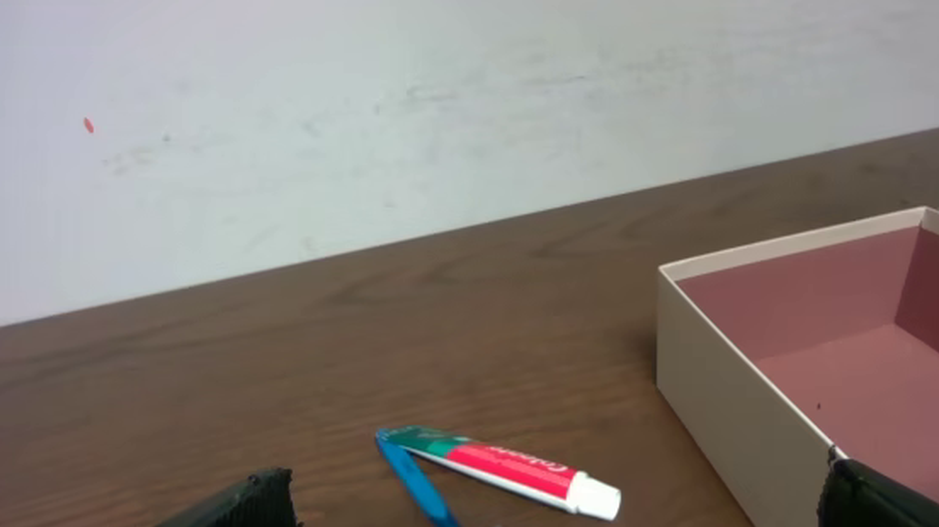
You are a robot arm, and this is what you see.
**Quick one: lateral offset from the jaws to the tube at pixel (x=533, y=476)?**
0.7 cm to the left.

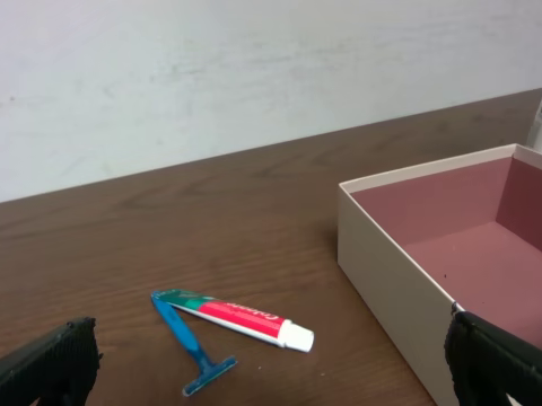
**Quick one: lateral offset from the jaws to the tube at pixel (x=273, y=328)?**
0.7 cm to the right.

